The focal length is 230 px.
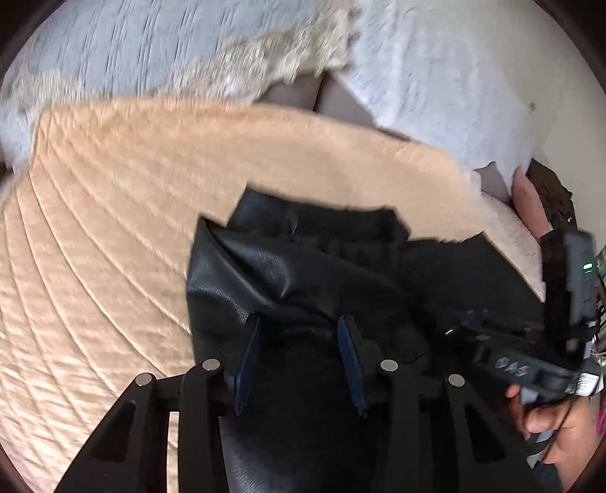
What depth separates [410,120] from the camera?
0.409m

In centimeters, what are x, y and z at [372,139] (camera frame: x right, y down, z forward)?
(14.6, -24.4, 40.9)

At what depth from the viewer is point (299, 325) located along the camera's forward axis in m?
0.117

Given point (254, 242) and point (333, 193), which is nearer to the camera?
point (254, 242)

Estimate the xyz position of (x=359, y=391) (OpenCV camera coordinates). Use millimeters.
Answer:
(20, 44, 69)

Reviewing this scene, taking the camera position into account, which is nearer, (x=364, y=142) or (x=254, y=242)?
(x=254, y=242)

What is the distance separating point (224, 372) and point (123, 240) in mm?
143

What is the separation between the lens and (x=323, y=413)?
0.094 metres

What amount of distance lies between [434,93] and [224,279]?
0.608m

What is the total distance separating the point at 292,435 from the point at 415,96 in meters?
0.593

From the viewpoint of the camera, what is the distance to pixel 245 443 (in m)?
0.079

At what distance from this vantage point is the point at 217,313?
11.4 centimetres

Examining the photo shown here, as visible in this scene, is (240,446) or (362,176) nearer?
(240,446)

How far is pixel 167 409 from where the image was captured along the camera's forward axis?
0.199 feet

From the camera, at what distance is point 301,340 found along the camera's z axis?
115 millimetres

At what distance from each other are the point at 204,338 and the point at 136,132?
31.2 cm

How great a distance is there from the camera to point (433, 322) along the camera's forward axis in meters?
0.141

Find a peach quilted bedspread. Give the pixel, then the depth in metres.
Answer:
[113, 228], 0.148 metres
